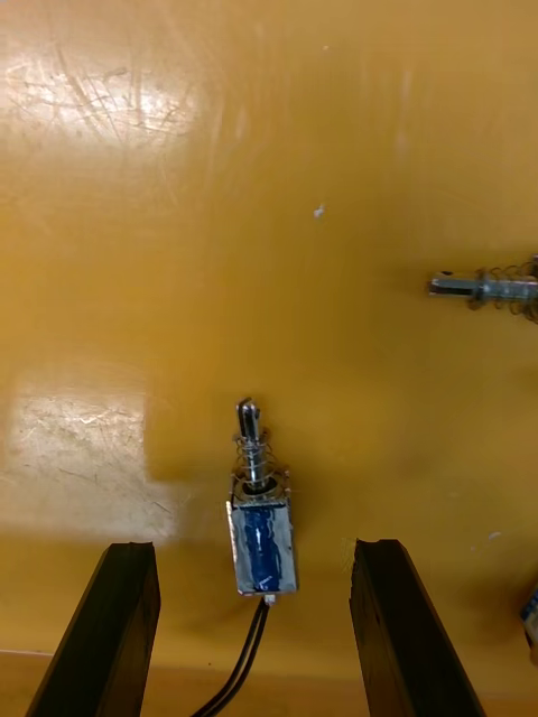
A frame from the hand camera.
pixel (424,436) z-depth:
4 in
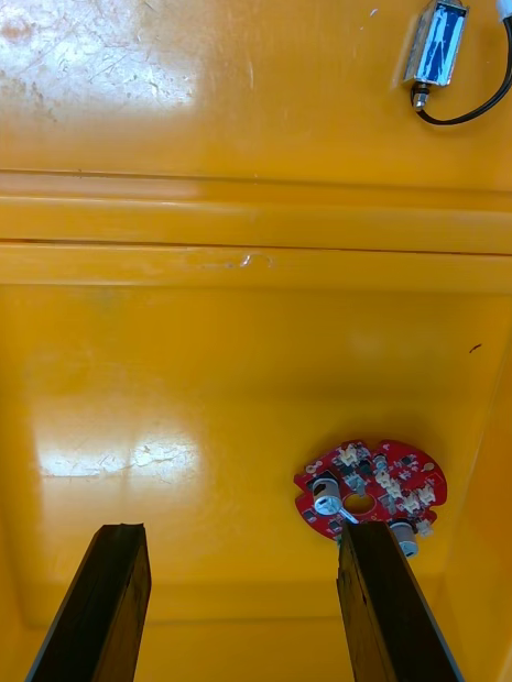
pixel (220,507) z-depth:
11 in
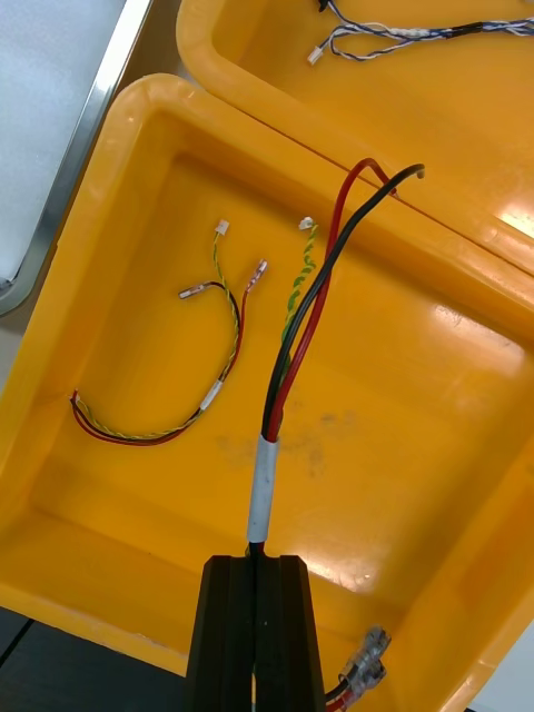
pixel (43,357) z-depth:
9 in
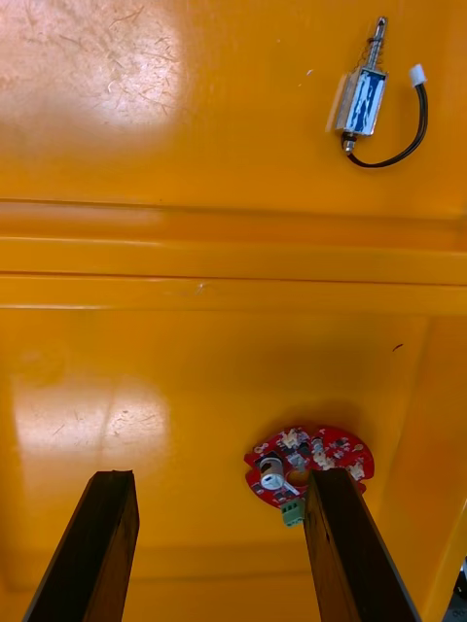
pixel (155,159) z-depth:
8 in
